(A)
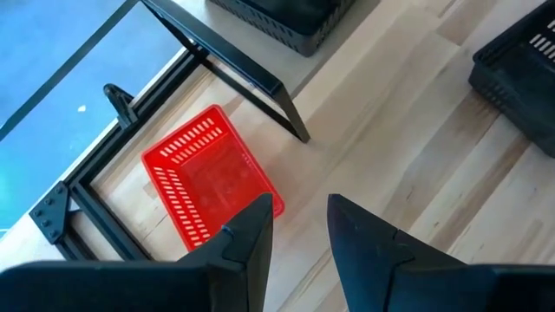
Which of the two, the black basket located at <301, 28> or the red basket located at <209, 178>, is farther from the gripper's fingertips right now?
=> red basket
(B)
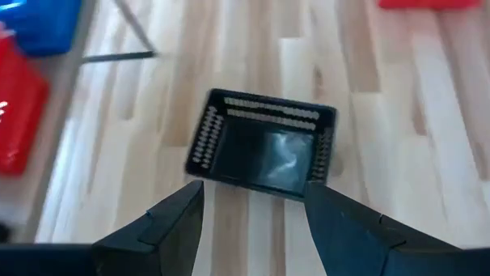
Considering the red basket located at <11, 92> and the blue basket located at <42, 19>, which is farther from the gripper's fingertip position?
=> blue basket
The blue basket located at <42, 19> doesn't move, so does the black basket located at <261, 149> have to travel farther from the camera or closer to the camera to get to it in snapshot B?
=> closer
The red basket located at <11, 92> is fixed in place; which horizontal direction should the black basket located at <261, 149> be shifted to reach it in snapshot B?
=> left
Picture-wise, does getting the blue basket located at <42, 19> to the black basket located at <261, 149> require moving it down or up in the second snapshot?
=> down
